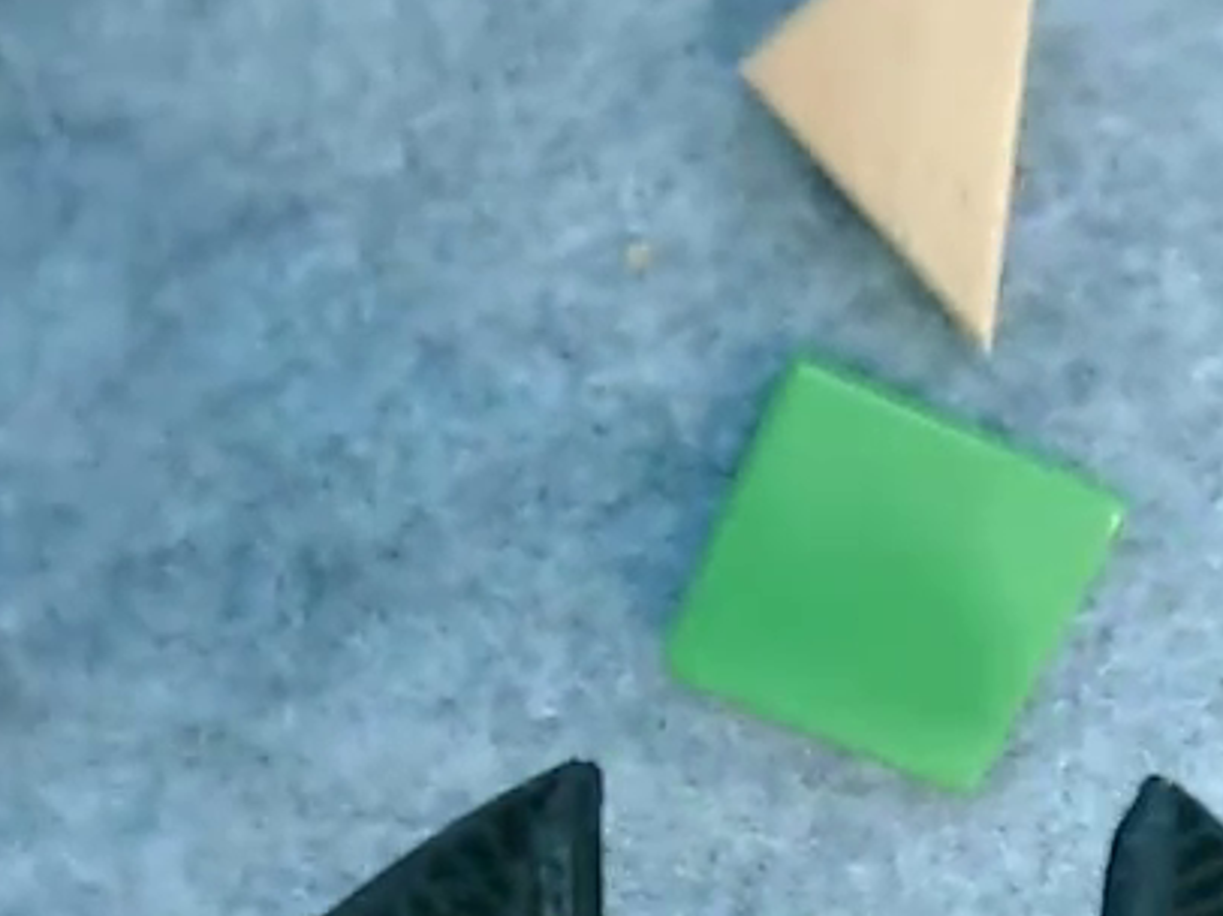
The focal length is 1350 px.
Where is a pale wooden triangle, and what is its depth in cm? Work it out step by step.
Location: (923, 67)
Edges: (749, 56), (1021, 89)
Span in pixels = √((1021 − 749)² + (89 − 56)²) = 274 px
Actual span ≈ 2.3 cm
Depth = focal length × actual span ÷ span in pixels = 1350 × 2.3 ÷ 274 = 11.3 cm
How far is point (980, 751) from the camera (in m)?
0.136
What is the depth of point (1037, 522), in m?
0.129
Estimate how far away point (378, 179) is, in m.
0.128
